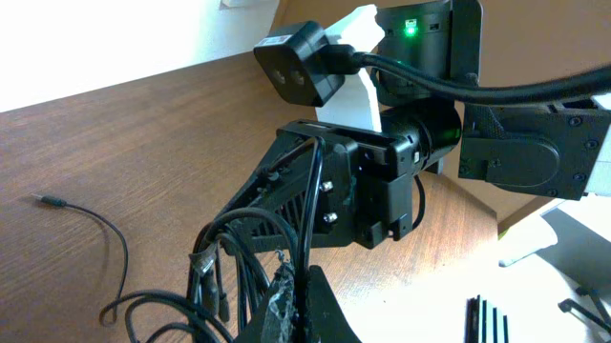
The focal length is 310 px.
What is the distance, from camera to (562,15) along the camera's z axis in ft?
1.88

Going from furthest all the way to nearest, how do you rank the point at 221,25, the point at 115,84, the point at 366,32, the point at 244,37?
1. the point at 244,37
2. the point at 221,25
3. the point at 115,84
4. the point at 366,32

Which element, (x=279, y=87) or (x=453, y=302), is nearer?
(x=279, y=87)

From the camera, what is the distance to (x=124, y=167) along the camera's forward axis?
1.470 feet

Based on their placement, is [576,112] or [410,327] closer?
[576,112]

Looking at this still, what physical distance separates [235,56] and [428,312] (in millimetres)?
730

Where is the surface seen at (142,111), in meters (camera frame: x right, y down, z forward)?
(-0.286, -0.105, 0.540)

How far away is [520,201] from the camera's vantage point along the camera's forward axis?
2.448 ft

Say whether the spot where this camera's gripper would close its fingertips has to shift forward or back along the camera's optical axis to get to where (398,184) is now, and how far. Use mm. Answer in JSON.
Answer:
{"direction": "forward", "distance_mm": 79}

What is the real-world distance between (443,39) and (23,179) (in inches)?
18.98

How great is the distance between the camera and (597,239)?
6.741 ft

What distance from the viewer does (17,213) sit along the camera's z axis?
349mm

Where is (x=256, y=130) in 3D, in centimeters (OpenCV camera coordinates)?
(-10.2, -8.6, 63.4)

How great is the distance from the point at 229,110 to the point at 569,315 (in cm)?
254.8

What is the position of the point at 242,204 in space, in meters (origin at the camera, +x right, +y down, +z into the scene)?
(-0.037, 0.019, 0.180)

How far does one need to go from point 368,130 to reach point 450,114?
8.7 centimetres

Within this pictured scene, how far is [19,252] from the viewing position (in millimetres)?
323

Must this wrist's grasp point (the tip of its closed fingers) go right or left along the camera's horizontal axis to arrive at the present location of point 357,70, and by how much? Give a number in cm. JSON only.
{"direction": "right", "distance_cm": 2.8}

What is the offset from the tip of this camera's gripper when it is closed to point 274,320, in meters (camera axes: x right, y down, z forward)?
(-0.005, -0.004, -0.033)

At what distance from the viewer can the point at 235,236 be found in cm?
16.5

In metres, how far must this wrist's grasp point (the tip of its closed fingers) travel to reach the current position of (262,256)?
0.36

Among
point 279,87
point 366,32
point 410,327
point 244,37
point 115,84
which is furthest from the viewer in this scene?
point 244,37

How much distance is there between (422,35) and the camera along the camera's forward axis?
7.92 inches

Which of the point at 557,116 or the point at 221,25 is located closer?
the point at 557,116

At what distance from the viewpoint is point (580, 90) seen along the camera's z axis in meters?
0.09

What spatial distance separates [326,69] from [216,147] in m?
0.42

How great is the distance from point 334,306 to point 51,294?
14.55 inches
